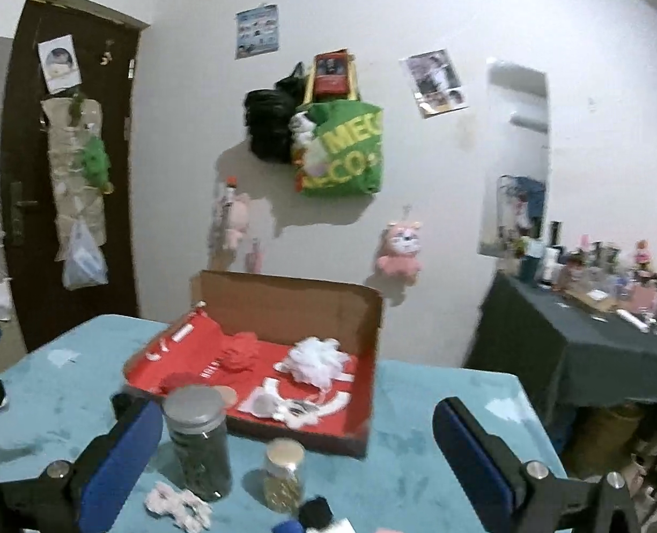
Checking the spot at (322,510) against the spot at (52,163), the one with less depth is the spot at (322,510).
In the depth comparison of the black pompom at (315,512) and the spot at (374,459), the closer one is the black pompom at (315,512).
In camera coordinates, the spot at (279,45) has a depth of 122.2 cm.
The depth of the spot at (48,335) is 102.1 cm.
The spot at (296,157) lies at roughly 118.5 cm from the camera.
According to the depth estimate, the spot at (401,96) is 119.7 cm from the camera.
